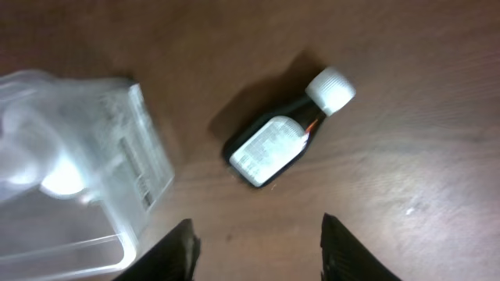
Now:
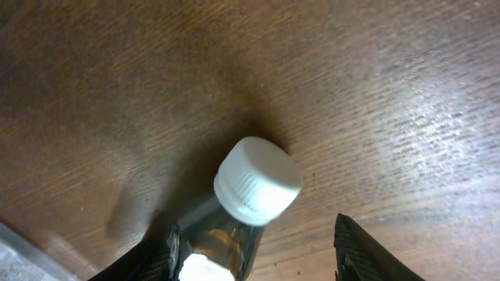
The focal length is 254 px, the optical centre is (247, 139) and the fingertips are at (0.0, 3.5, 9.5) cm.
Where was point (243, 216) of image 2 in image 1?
[321, 104]
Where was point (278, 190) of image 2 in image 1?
[343, 91]
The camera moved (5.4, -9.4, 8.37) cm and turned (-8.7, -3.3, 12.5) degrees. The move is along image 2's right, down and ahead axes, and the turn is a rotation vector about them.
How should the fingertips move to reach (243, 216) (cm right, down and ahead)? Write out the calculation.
In image 1: (321, 104)
Lens distortion: small
With the camera's turn undone = (321, 104) rotated by (8.7, 3.3, -12.5) degrees = (326, 45)
Shift in y = 45 - 216 = -171 px
Pixels from centre = 45 - 139 = -94 px
Depth = (focal length * move down - pixels from centre * move ahead) / shift = (254 * (-9.4) - (-94) * 8.37) / (-171) = (-2387.6 - (-786.78)) / (-171) = -1600.82 / (-171) = 9.4 cm
Right of the camera = (x - centre x) * depth / focal length = (243 - 247) * 9.4 / 254 = -0.1 cm
Down from the camera = (y - centre y) * depth / focal length = (216 - 139) * 9.4 / 254 = 2.8 cm
From the fingertips = (right, down, depth) - fingertips = (-0.1, 2.8, 9.4) - (0.0, 3.5, 9.5) = (-0.1, -0.7, -0.1) cm
Would the fingertips close on that exact spot? yes
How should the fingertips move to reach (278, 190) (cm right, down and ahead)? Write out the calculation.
In image 1: (343, 91)
Lens distortion: small
With the camera's turn undone = (343, 91) rotated by (8.7, 3.3, -12.5) degrees = (347, 25)
Shift in y = 25 - 190 = -165 px
Pixels from centre = 25 - 139 = -114 px
Depth = (focal length * move down - pixels from centre * move ahead) / shift = (254 * (-9.4) - (-114) * 8.37) / (-165) = (-2387.6 - (-954.18)) / (-165) = -1433.42 / (-165) = 8.7 cm
Right of the camera = (x - centre x) * depth / focal length = (278 - 247) * 8.7 / 254 = 1.1 cm
Down from the camera = (y - centre y) * depth / focal length = (190 - 139) * 8.7 / 254 = 1.7 cm
From the fingertips = (right, down, depth) - fingertips = (1.1, 1.7, 8.7) - (0.0, 3.5, 9.5) = (1.1, -1.8, -0.8) cm
Would the fingertips close on that exact spot? no
